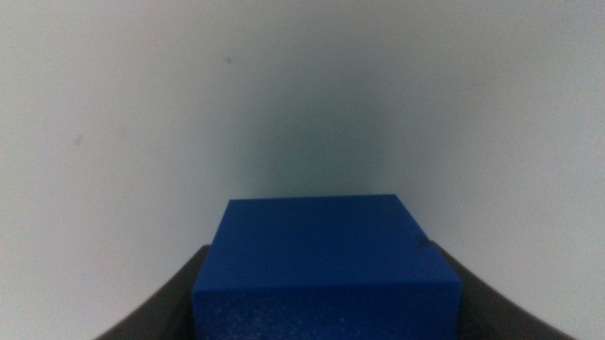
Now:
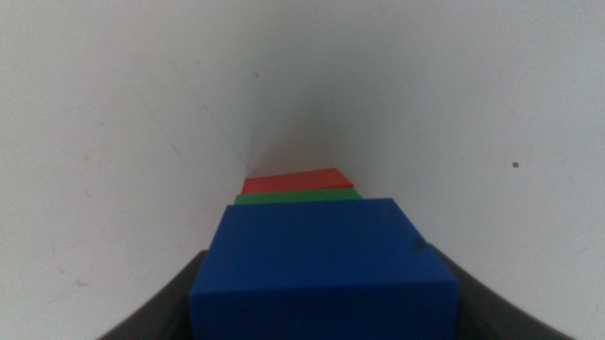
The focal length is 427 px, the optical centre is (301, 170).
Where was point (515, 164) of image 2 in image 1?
out of view
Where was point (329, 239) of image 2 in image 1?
on the gripper
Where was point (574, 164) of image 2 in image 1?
out of view
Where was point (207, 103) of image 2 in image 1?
out of view
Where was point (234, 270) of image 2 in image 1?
on the gripper
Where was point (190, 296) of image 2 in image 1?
on the gripper
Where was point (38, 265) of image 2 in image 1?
out of view
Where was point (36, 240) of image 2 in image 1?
out of view
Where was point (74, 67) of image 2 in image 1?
out of view
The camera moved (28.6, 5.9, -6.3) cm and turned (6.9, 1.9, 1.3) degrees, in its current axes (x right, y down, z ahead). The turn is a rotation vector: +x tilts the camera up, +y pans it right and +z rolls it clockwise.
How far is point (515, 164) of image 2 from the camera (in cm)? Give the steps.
Match in image 1: out of view, so can't triangulate
Depth ≈ 24.3 cm
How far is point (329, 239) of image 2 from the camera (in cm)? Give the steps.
Match in image 1: it moves with the camera, so can't triangulate
Depth ≈ 11.1 cm
